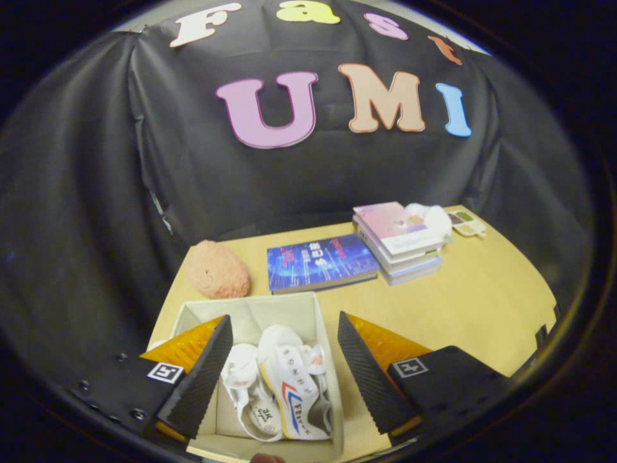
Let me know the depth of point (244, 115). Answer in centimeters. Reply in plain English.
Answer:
Measured from the camera, point (244, 115) is 54.9 centimetres away.
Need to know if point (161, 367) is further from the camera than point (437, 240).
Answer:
no
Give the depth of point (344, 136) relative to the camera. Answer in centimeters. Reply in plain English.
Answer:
The camera sees point (344, 136) at a depth of 64.1 centimetres.
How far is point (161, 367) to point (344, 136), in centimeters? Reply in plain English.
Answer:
The vector from point (161, 367) to point (344, 136) has a length of 75.5 centimetres.
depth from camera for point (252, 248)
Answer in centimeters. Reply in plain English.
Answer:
Along the camera's viewing axis, point (252, 248) is 62.8 centimetres out.
